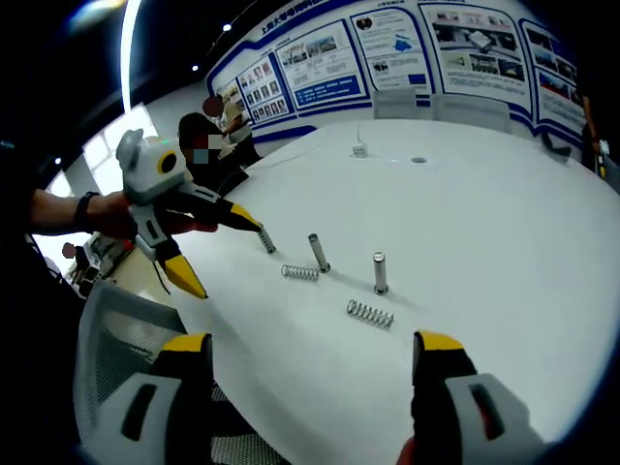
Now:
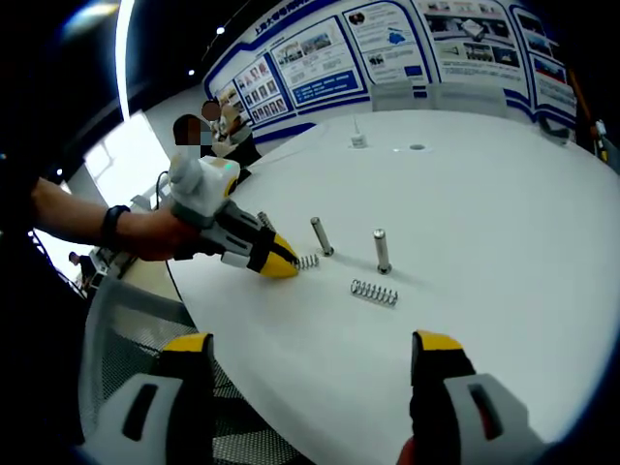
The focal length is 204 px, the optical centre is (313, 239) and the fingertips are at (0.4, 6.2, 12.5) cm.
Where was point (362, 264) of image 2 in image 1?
[359, 284]
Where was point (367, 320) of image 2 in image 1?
[362, 341]
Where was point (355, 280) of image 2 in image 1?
[351, 300]
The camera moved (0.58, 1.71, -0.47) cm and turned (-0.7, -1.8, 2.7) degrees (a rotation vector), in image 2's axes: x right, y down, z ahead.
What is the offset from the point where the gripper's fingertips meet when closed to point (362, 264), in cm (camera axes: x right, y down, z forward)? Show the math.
In image 1: (359, 284)
Lens distortion: small
With the camera's turn undone = (359, 284) rotated by (0.7, 1.8, -2.7) degrees = (368, 279)
Disparity in y = 279 - 264 = 15 px
Pixels from centre = 279 - 239 = 40 px
Depth = (focal length * move down - pixels from centre * move ahead) / disparity = (204 * 1.71 - 40 * (-0.47)) / 15 = (348.84 - (-18.8)) / 15 = 367.64 / 15 = 24.5 cm
Right of the camera ≈ 6.1 cm
Down from the camera ≈ 3.1 cm
From the fingertips = (right, down, depth) - fingertips = (6.1, 3.1, 24.5) - (0.4, 6.2, 12.5) = (5.7, -3.1, 12.0) cm
Between the fingers? no
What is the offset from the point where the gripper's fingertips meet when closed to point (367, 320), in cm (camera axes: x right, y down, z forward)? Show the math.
In image 1: (362, 341)
Lens distortion: too large to triangulate
Depth by eye ≈ 18.9 cm
Right of the camera ≈ 5.4 cm
Down from the camera ≈ 8.1 cm
From the fingertips = (right, down, depth) - fingertips = (5.4, 8.1, 18.9) - (0.4, 6.2, 12.5) = (5.0, 1.9, 6.4) cm
Between the fingers? no
